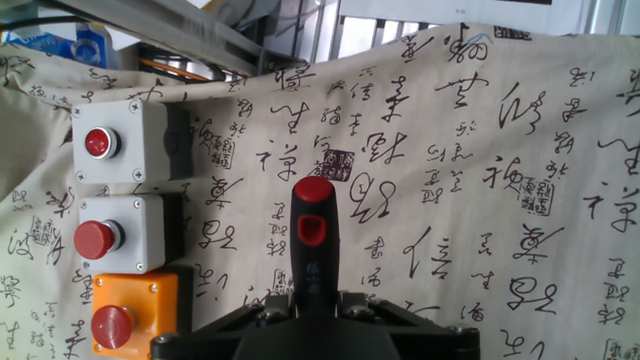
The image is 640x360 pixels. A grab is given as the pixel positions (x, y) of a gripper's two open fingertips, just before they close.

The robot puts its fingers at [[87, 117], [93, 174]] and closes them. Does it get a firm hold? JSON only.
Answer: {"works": false, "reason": "too_narrow"}

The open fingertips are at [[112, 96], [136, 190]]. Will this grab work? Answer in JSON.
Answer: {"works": true}

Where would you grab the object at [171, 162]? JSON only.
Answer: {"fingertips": [[119, 96], [120, 190]]}

